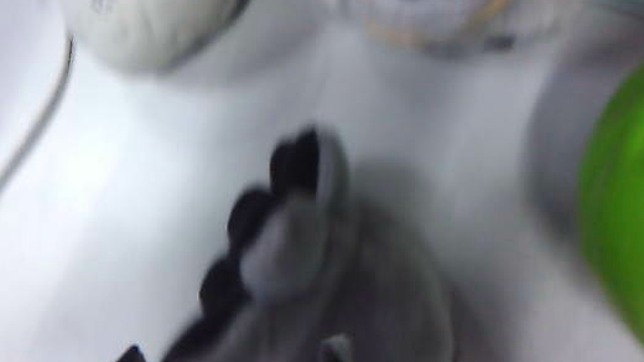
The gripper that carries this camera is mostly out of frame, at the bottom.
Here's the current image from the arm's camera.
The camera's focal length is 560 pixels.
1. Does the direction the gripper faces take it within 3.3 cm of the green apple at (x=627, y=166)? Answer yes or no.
no
